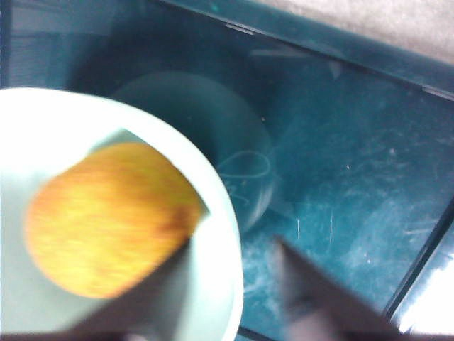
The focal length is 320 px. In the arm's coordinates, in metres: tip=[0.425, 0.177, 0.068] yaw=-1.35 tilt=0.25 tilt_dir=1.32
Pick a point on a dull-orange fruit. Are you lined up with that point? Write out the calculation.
Dull-orange fruit: pixel (106, 222)
Spot straight below the gripper: (235, 246)
Error right in the picture ≈ -0.037 m
Error up in the picture ≈ 0.017 m
Picture right, in the arm's axes = (cos(yaw), sin(yaw)) = (cos(-1.35), sin(-1.35)) = (0.219, -0.976)
Picture up, in the arm's axes = (-sin(yaw), cos(yaw)) = (0.976, 0.219)
Move = error right × picture right + error up × picture up = -0.037 × (0.219, -0.976) + 0.017 × (0.976, 0.219) = (0.008, 0.040) m
New position = tip + move = (0.425, 0.177) + (0.008, 0.040) = (0.433, 0.217) m
Distance to move = √(0.008² + 0.040²) = 0.041 m
Lined up (within 0.02 m)? 0.041 ≥ 0.02, so no
